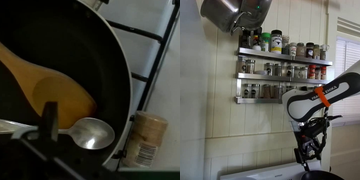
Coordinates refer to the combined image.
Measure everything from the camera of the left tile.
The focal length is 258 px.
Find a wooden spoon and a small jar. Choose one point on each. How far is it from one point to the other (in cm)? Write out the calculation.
Wooden spoon: pixel (47, 86), depth ≈ 34.4 cm
Small jar: pixel (144, 139), depth ≈ 34.2 cm
Gap in the image plane ≈ 14.7 cm
Depth gap = 34.4 - 34.2 = 0.2 cm
Distance = √(gap in the image plane² + depth gap²) = √(14.7² + 0.2²) = 14.7 cm
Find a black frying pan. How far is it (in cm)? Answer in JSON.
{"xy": [47, 19], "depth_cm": 36.2}
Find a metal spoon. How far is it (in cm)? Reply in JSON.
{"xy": [93, 133], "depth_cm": 34.0}
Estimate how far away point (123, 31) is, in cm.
39.4
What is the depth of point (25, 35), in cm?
37.5
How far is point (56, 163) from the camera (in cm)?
9.1
